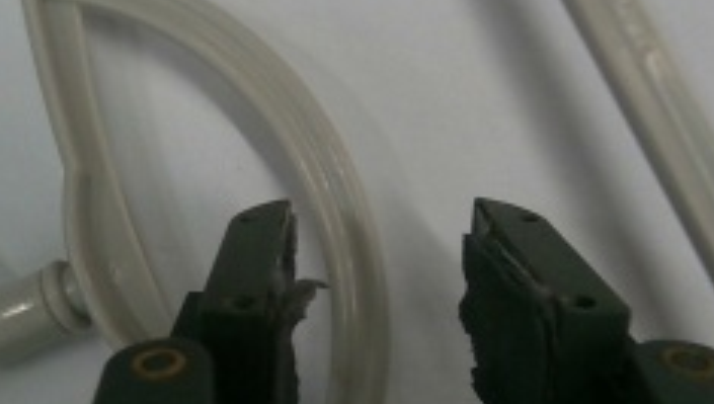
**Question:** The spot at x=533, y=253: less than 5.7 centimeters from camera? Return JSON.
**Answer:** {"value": false}

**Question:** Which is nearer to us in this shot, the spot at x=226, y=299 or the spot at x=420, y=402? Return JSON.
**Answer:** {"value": "spot at x=226, y=299"}

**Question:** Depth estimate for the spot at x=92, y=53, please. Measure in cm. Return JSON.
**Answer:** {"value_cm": 13.3}

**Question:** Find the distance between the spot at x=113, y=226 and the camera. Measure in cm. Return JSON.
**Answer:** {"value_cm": 12.5}

